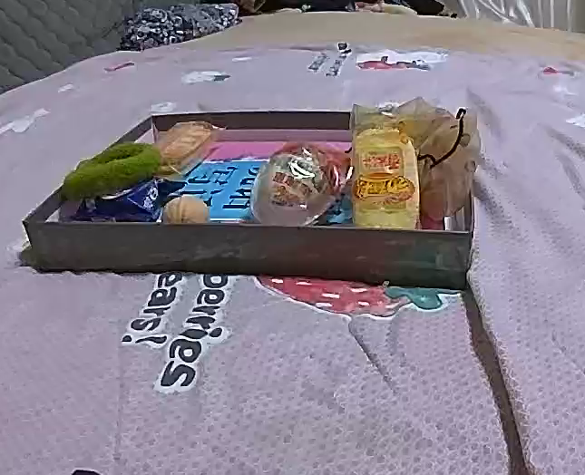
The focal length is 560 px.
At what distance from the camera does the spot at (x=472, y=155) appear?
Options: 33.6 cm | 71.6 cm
33.6 cm
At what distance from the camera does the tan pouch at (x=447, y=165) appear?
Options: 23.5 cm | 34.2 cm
34.2 cm
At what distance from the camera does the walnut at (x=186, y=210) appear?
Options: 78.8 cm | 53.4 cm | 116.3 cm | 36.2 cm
36.2 cm
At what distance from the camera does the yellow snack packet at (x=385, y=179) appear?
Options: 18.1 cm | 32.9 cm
32.9 cm
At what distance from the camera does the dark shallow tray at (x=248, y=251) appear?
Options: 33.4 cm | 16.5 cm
33.4 cm
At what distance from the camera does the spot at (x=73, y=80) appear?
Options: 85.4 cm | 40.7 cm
85.4 cm
